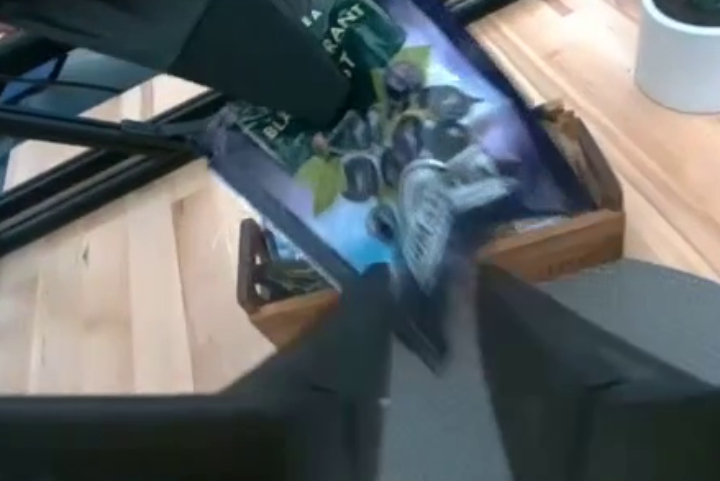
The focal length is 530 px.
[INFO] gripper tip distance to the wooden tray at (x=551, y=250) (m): 0.238
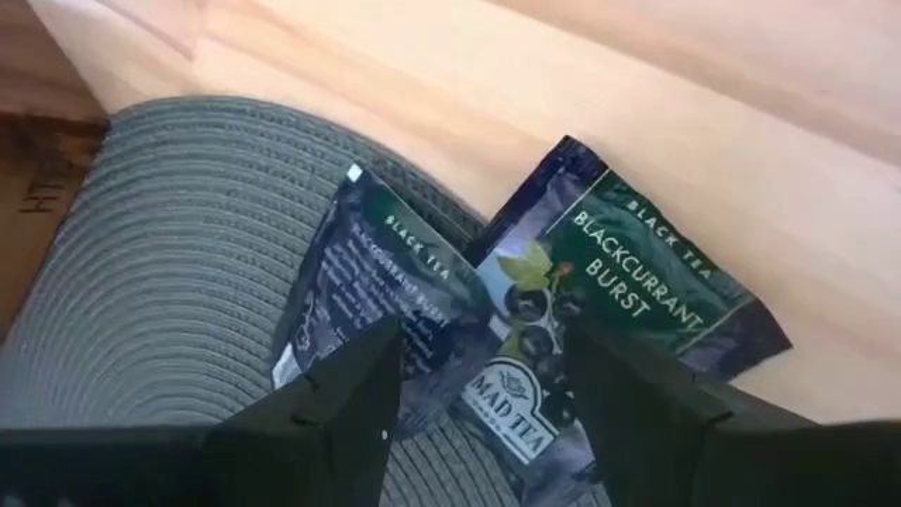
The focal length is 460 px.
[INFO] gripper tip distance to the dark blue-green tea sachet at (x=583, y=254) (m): 0.028
